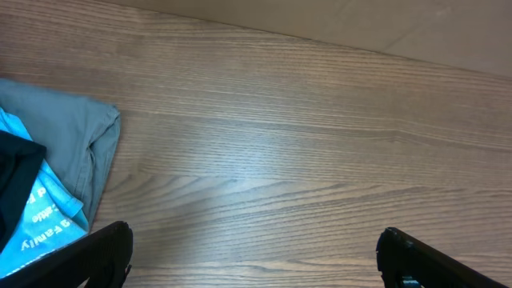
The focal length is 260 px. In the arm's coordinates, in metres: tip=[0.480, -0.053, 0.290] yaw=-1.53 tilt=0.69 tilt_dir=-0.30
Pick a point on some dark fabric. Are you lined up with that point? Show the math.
Dark fabric: at (22, 153)
Going straight down, the gripper lands at: (200, 204)
Error right in the image ≈ -0.171 m
Error up in the image ≈ 0.050 m
Image right, in the arm's axes = (cos(yaw), sin(yaw)) = (cos(-1.53), sin(-1.53)) = (0.041, -0.999)
Image up, in the arm's axes = (-sin(yaw), cos(yaw)) = (0.999, 0.041)
Move = error right × image right + error up × image up = -0.171 × (0.041, -0.999) + 0.050 × (0.999, 0.041) = (0.043, 0.173) m
New position = tip + move = (0.480, -0.053) + (0.043, 0.173) = (0.523, 0.120) m
Length of the move = √(0.043² + 0.173²) = 0.178 m
Lined up (within 0.02 m)? 0.178 ≥ 0.02, so no
